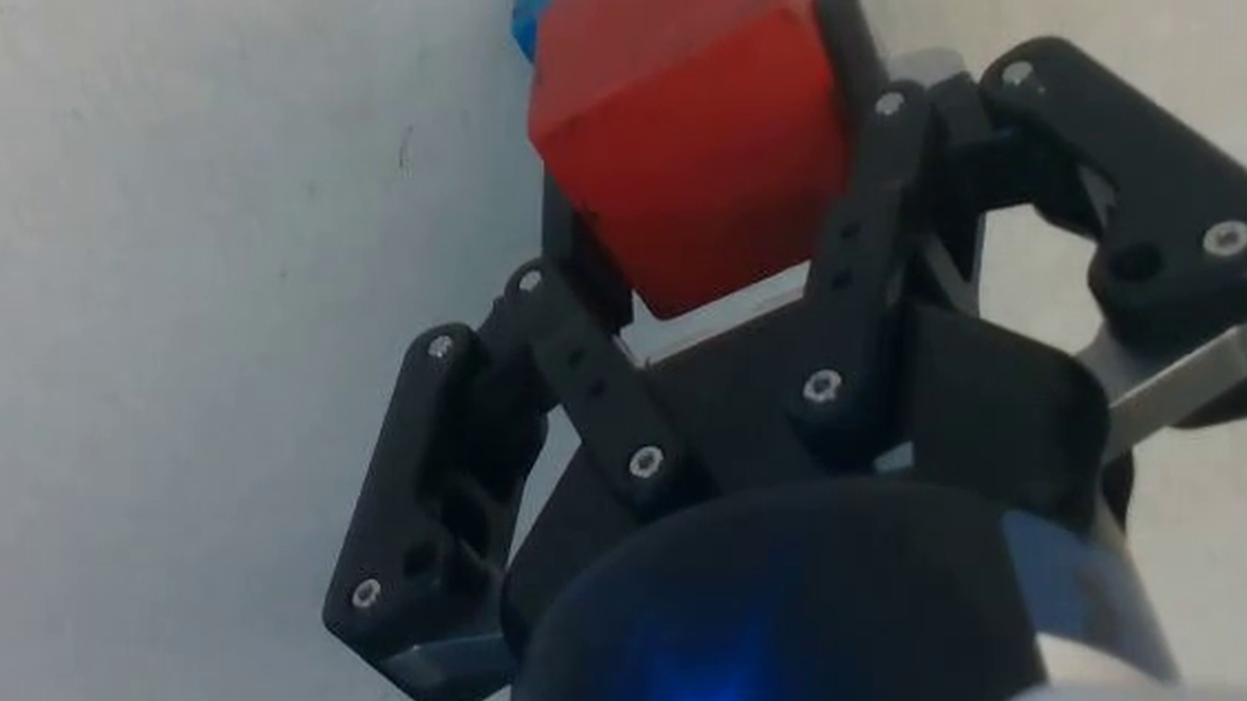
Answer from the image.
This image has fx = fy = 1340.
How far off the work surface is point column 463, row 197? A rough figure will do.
0 cm
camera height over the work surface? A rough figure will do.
29 cm
